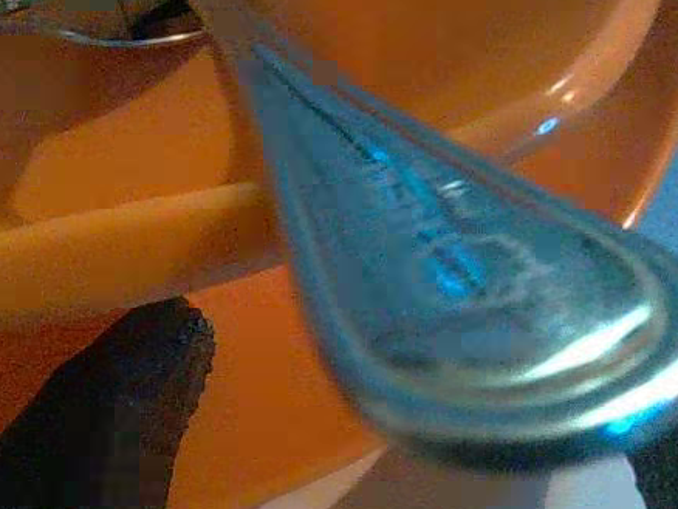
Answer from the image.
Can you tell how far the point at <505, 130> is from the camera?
About 6.7 cm.
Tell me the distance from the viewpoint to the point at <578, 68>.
Looks like 6.8 cm.
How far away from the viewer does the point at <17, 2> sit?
Roughly 12.6 cm from the viewpoint.
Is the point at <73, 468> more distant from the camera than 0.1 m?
no
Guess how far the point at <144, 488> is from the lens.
I'd estimate 7.6 cm.
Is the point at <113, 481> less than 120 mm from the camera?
yes
